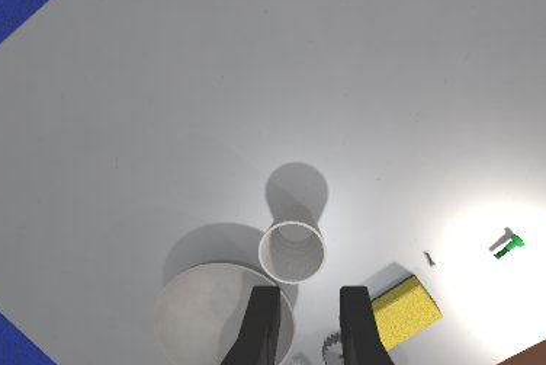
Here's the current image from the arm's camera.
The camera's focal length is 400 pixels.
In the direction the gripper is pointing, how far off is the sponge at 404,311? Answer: 35.8 cm.
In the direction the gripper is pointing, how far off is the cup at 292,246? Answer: 37.3 cm.
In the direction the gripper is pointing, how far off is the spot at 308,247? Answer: 36.0 cm.
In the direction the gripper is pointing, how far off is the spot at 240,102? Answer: 39.0 cm.
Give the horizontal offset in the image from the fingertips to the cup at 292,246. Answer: 2.9 cm to the left.
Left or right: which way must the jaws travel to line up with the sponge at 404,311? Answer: Right.
